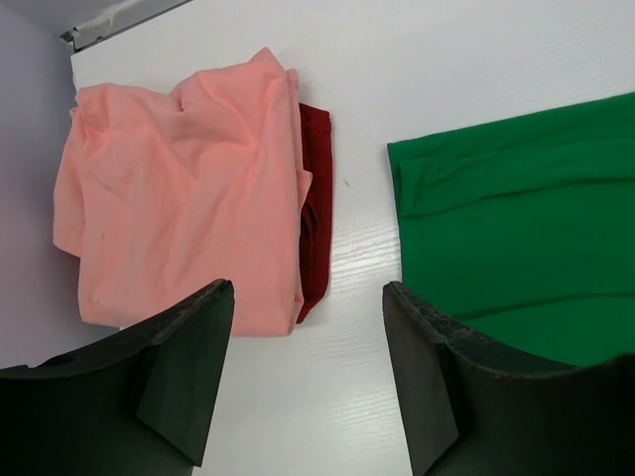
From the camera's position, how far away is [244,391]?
38.1cm

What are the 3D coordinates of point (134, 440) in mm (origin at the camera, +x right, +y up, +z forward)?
(-36, -39, 75)

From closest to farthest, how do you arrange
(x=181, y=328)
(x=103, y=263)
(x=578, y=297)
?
1. (x=181, y=328)
2. (x=578, y=297)
3. (x=103, y=263)

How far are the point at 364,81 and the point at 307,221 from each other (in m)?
0.144

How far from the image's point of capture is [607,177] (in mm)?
309

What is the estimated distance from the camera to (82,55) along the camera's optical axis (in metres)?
0.450

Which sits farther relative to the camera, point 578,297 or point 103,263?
point 103,263

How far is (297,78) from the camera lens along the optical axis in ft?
1.132

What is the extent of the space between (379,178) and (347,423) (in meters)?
0.228

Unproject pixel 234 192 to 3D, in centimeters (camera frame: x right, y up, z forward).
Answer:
(-7.4, 4.4, 33.6)

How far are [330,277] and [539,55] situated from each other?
0.866 ft

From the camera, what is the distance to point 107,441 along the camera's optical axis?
0.067 meters

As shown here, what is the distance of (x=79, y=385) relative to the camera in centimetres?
5.9

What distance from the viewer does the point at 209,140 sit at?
1.131ft

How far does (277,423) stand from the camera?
0.371 m

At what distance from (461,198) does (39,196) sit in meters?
0.422

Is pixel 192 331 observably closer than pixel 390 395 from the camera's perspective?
Yes
